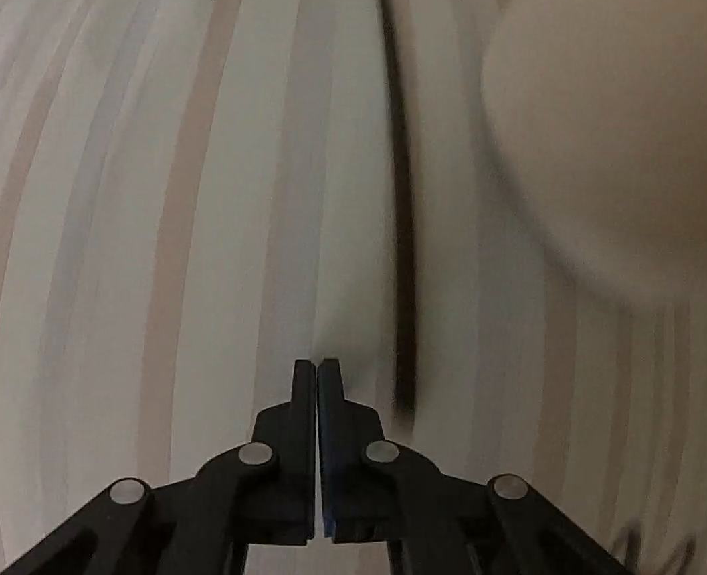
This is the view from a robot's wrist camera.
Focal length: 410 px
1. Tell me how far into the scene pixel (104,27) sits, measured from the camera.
Depth: 13 cm.
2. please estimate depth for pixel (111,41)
13 cm or so.
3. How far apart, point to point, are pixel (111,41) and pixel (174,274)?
About 11 cm, straight-line.
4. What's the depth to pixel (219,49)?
Its depth is about 14 cm.
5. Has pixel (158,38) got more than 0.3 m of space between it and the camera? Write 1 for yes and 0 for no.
0
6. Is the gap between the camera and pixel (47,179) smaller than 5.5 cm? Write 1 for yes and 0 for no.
0
